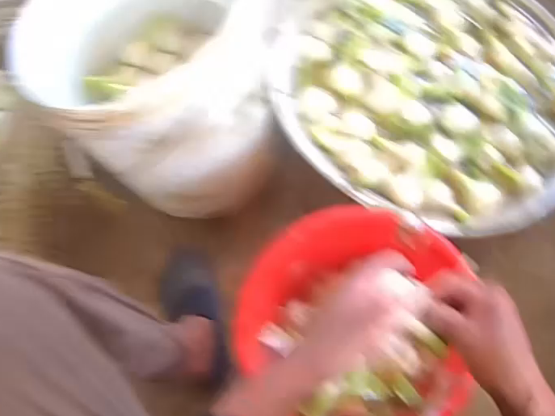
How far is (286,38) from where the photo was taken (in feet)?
2.50

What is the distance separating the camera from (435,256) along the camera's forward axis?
22.37 inches

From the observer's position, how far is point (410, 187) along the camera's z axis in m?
0.67

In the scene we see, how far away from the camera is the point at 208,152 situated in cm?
66.2

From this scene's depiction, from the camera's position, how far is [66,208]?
0.83 metres

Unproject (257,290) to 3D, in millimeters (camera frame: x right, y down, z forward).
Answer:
(-24, 101, 597)

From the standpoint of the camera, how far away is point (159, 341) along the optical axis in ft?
1.90

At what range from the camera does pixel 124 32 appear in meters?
0.66

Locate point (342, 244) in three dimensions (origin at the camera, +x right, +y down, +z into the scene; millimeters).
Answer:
(79, 43, 595)

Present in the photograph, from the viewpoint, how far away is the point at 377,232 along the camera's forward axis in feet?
1.94

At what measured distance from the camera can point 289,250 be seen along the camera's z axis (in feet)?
1.97
